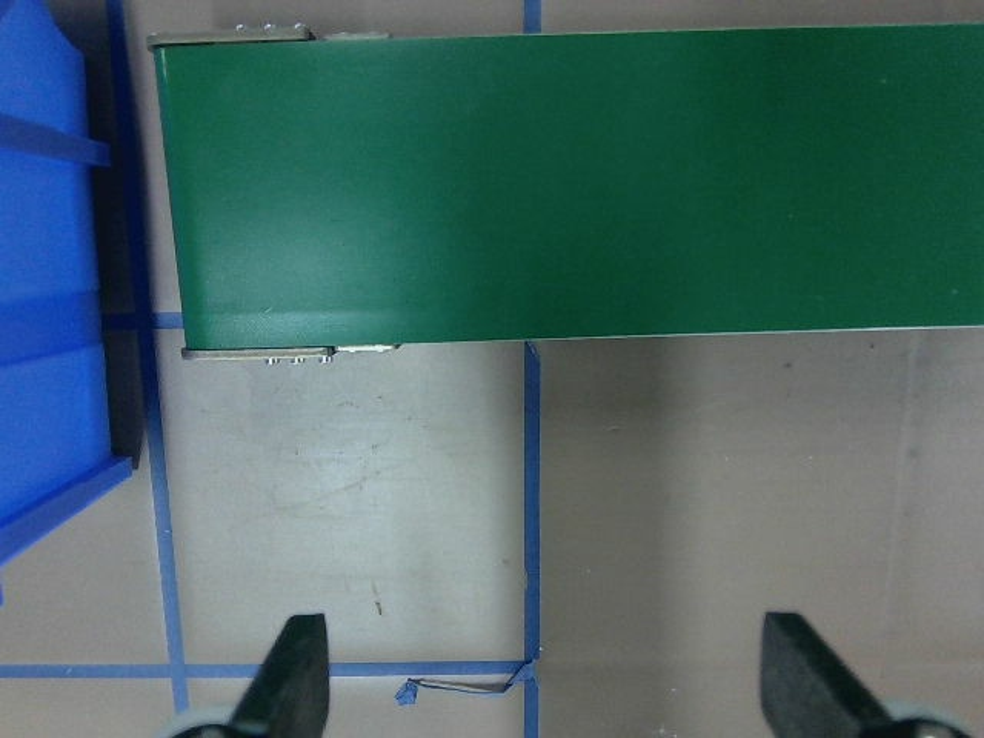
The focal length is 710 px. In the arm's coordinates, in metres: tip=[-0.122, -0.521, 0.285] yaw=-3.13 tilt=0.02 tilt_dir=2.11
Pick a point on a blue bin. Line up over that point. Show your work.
Blue bin: pixel (59, 468)
Spot straight below the gripper: (513, 401)
Error right in the picture ≈ -0.252 m
Error up in the picture ≈ -0.021 m
Picture right, in the arm's axes = (cos(yaw), sin(yaw)) = (cos(-3.13), sin(-3.13)) = (-1.000, -0.012)
Picture up, in the arm's axes = (-sin(yaw), cos(yaw)) = (0.012, -1.000)
Move = error right × picture right + error up × picture up = -0.252 × (-1.000, -0.012) + (-0.021) × (0.012, -1.000) = (0.252, 0.024) m
New position = tip + move = (-0.122, -0.521) + (0.252, 0.024) = (0.130, -0.497) m
Length of the move = √(0.252² + 0.024²) = 0.253 m
Lined up already (within 0.02 m)? 0.253 ≥ 0.02, so no
